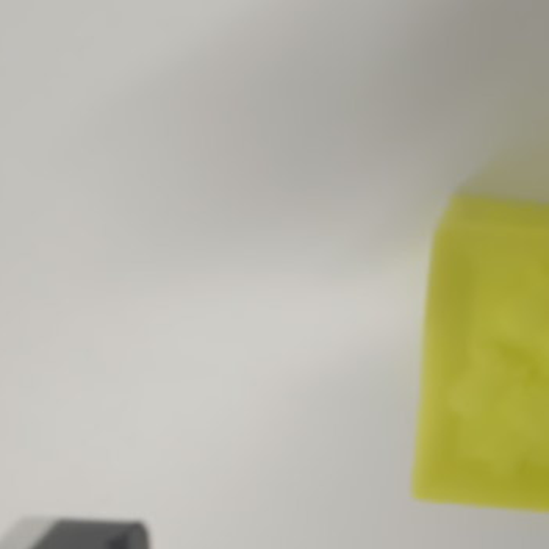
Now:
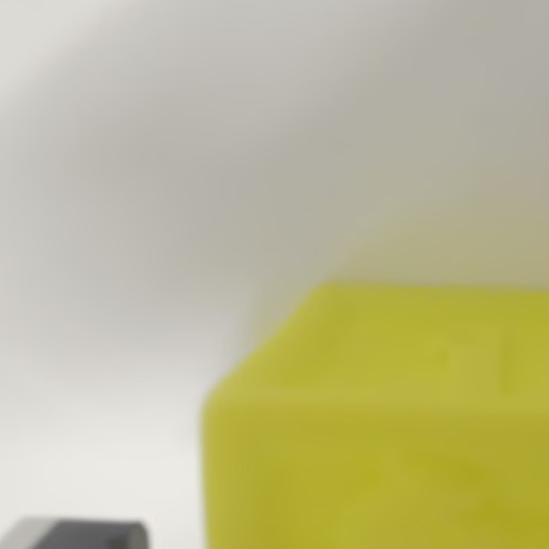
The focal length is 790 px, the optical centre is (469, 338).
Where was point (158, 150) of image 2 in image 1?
[350, 98]
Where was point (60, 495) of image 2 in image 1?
[246, 338]
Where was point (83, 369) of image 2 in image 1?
[276, 248]
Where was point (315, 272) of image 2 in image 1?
[446, 191]
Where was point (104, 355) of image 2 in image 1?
[292, 239]
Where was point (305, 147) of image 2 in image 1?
[450, 103]
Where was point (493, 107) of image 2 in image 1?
out of view
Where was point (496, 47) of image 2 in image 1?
out of view
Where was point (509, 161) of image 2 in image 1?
out of view
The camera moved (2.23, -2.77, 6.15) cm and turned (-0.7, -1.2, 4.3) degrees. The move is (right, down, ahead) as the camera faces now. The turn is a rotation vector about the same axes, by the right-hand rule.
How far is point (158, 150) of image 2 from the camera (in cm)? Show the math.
Same point in image 1: (350, 98)
Lens distortion: small
Without the rotation = (350, 98) rotated by (0.7, 1.2, -4.3) degrees = (348, 97)
Disparity in x = 348 − 158 = 190 px
Pixels from centre = 348 − 469 = -121 px
Depth = (focal length × move right − pixels from centre × move ahead) / disparity = (790 × 2.23 − (-121) × 6.15) / 190 = (1761.7 − (-744.15)) / 190 = 2505.85 / 190 = 13.2 cm
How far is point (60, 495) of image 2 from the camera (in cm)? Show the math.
Same point in image 1: (246, 338)
Lens distortion: small
Without the rotation = (246, 338) rotated by (0.7, 1.2, -4.3) degrees = (264, 344)
Disparity in x = 264 − 60 = 204 px
Pixels from centre = 264 − 469 = -205 px
Depth = (focal length × move right − pixels from centre × move ahead) / disparity = (790 × 2.23 − (-205) × 6.15) / 204 = (1761.7 − (-1260.75)) / 204 = 3022.45 / 204 = 14.8 cm
